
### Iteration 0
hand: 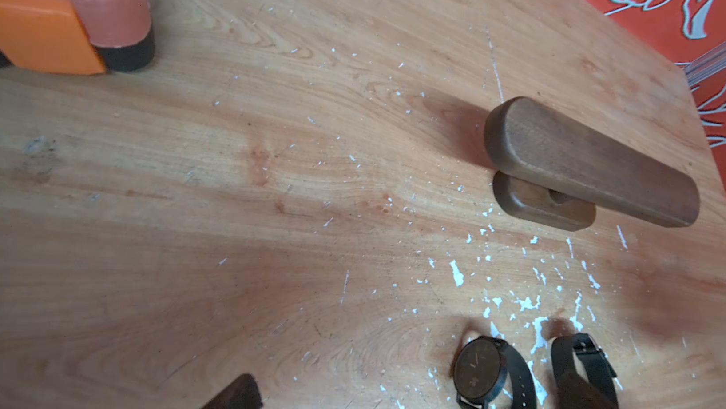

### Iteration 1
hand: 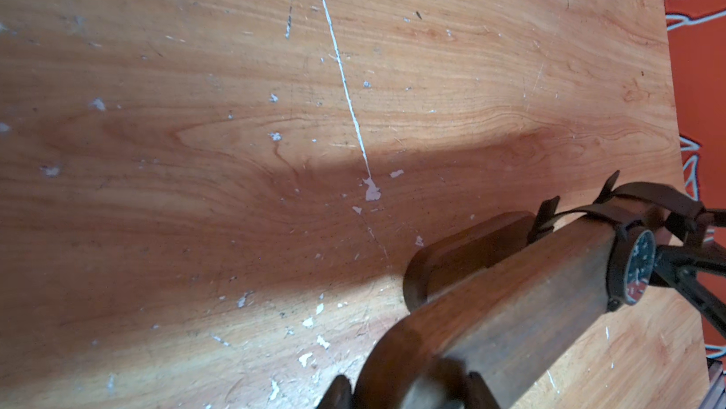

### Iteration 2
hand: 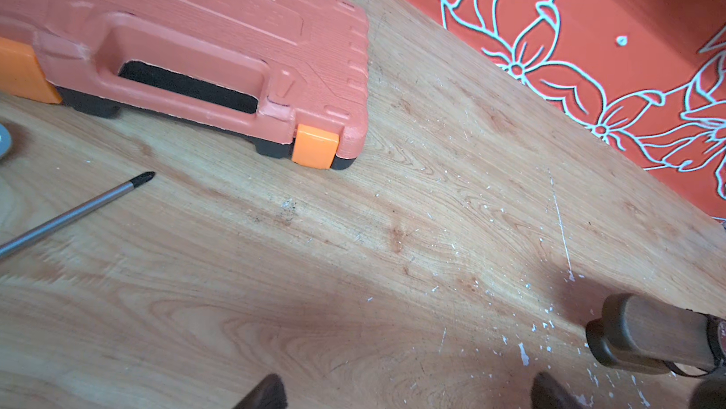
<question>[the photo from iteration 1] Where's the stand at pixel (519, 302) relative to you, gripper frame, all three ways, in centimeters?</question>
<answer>Right by 4.2 centimeters, then up by 1.2 centimeters, then forward by 2.4 centimeters.</answer>
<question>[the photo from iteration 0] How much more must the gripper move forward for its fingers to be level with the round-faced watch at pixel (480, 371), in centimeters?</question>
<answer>7.2 centimeters.</answer>
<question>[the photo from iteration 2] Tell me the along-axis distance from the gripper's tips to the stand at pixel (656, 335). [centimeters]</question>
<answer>11.6 centimeters.</answer>
